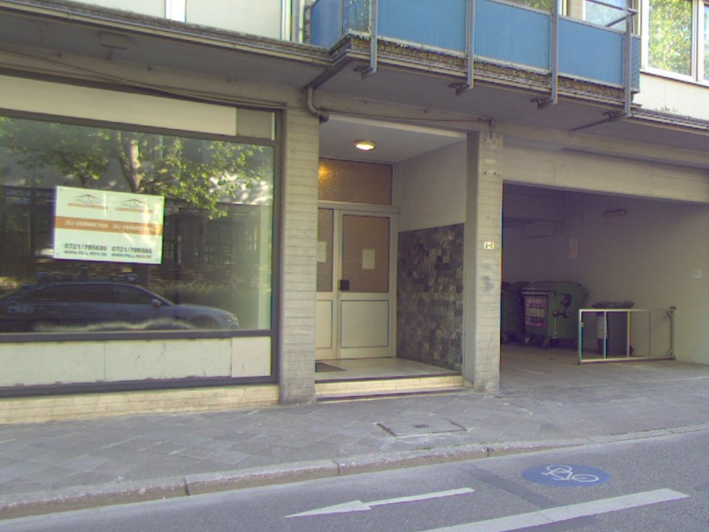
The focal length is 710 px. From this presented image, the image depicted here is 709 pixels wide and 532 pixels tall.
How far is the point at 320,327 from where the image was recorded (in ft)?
36.7

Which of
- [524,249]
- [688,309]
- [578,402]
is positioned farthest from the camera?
[524,249]

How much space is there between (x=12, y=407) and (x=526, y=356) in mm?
8032

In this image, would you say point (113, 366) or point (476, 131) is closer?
point (113, 366)

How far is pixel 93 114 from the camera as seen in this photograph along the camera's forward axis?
7833 millimetres

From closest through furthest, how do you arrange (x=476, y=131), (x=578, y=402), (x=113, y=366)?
(x=113, y=366), (x=578, y=402), (x=476, y=131)

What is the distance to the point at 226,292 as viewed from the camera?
1085 centimetres

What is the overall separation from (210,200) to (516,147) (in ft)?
17.0

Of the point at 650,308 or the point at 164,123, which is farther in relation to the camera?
the point at 650,308

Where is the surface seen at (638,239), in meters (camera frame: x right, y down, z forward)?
(5.75, -0.52, 13.69)

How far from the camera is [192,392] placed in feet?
26.6

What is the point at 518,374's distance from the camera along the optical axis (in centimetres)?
1003

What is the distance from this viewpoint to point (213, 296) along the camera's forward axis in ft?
39.2

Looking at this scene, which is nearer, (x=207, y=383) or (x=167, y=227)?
(x=207, y=383)

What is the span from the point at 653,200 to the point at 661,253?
105cm

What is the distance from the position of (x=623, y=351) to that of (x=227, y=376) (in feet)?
24.8

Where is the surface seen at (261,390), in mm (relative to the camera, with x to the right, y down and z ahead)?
(-1039, 1369, 8400)

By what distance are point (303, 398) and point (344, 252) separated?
340 centimetres

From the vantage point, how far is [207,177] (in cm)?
1198

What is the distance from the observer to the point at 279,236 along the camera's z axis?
27.4 feet

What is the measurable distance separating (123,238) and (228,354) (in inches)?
63.5

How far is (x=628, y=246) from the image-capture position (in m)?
13.9

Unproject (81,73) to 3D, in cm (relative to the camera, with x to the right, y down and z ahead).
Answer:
(-274, -189, 787)
